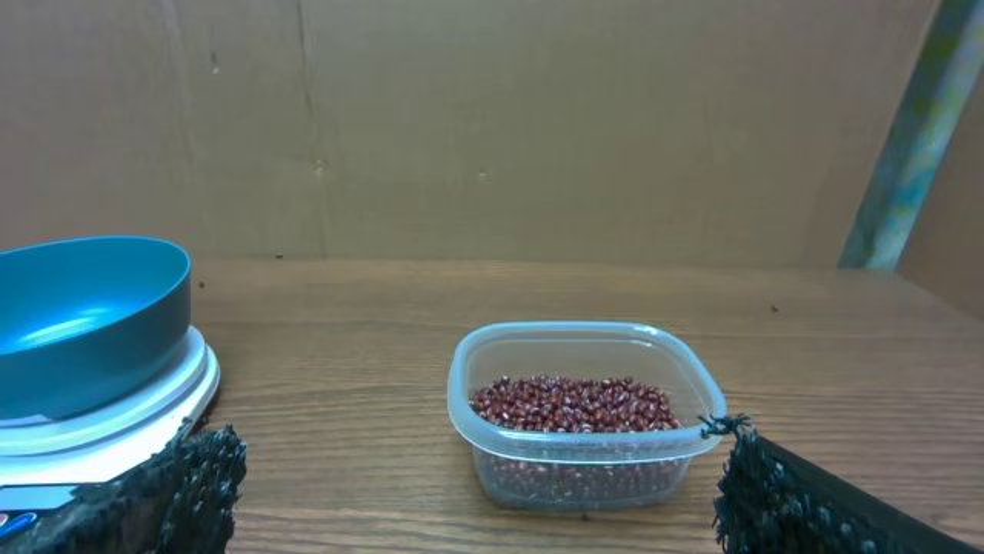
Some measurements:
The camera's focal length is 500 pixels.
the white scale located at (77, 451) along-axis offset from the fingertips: 15 cm
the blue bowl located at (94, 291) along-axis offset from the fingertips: 28 cm
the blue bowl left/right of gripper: Left
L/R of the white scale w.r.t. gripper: Left
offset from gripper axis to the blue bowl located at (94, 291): Left 32 cm and down 11 cm
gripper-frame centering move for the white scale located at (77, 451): Left 25 cm and down 15 cm
